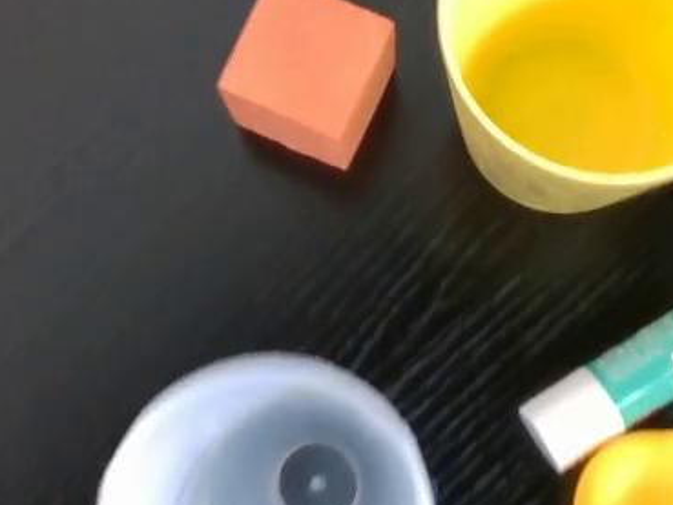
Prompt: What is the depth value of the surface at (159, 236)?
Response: 32.7 centimetres

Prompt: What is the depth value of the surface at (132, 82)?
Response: 34.0 centimetres

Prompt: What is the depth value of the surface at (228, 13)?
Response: 34.3 centimetres

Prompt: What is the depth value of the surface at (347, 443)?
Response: 30.0 centimetres

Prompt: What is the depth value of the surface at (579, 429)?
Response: 28.7 centimetres

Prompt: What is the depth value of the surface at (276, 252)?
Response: 32.3 centimetres

